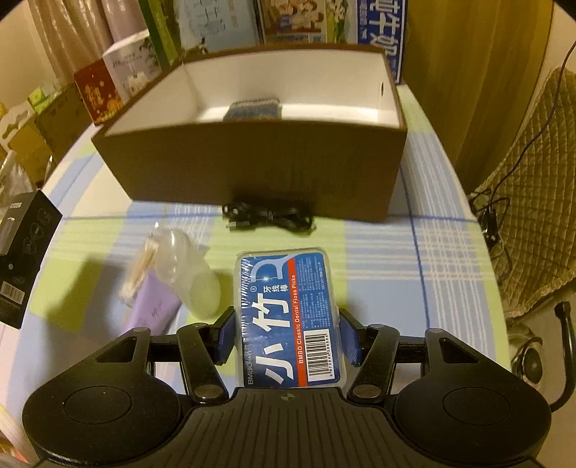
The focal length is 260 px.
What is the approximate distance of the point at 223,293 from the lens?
0.832 feet

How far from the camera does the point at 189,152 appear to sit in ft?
0.790

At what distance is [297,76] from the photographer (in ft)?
1.217

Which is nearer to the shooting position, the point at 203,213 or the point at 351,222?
the point at 351,222

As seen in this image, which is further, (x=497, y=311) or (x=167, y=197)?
(x=167, y=197)

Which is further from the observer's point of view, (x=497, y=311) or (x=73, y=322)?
(x=73, y=322)

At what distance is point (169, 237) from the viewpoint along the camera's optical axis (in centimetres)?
20.1

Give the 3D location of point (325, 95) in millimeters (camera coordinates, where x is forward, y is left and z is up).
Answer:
(392, -64, 255)

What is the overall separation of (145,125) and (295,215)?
0.895ft

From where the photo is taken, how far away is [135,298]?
23.5 cm

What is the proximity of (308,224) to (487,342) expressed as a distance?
220mm

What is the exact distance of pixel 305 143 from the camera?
20.8 cm

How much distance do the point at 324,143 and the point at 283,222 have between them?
0.332 feet

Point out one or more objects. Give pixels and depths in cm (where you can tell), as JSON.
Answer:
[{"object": "coiled black cable", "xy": [268, 218]}, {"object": "frosted plastic cup", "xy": [193, 277], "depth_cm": 20.2}, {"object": "clear dental floss pick case", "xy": [288, 317]}, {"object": "quilted chair", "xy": [533, 238]}, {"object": "purple tube", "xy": [153, 310], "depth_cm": 22.7}, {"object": "open brown cardboard box", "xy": [252, 169], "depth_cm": 24.8}]

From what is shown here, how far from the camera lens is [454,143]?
2.158 ft

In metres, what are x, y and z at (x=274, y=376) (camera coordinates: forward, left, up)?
(0.109, 0.006, -0.056)

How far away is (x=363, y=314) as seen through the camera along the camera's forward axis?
0.227 m

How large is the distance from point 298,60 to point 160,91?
225mm
